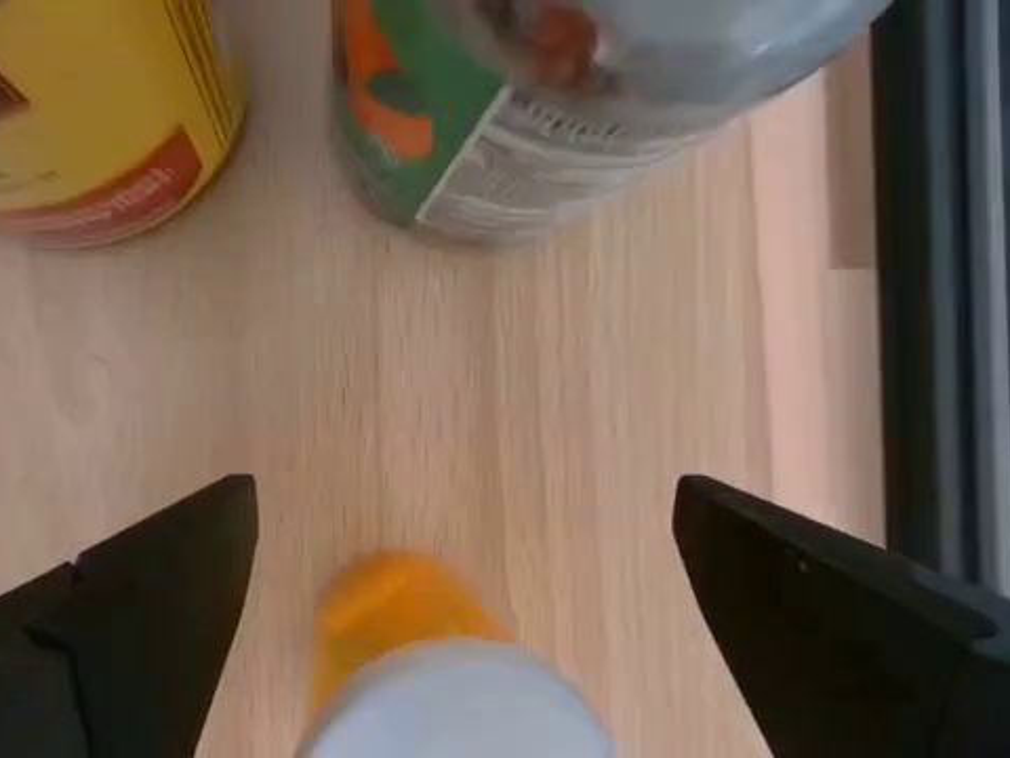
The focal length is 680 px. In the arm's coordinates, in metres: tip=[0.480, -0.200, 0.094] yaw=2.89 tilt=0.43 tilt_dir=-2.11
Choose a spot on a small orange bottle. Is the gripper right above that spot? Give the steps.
Small orange bottle: at (426, 664)
Where the gripper would land: (431, 476)
Offset right in the picture ≈ -0.011 m
Offset up in the picture ≈ -0.018 m
Picture right, in the arm's axes = (cos(yaw), sin(yaw)) = (cos(2.89), sin(2.89)) = (-0.969, 0.249)
Picture up, in the arm's axes = (-sin(yaw), cos(yaw)) = (-0.249, -0.969)
Move = offset right · picture right + offset up · picture up = -0.011 · (-0.969, 0.249) + (-0.018) · (-0.249, -0.969) = (0.015, 0.015) m
New position = tip + move = (0.480, -0.200) + (0.015, 0.015) = (0.495, -0.185) m
Distance to move = √(0.015² + 0.015²) = 0.021 m
Lined up (within 0.02 m)? 0.021 ≥ 0.02, so no
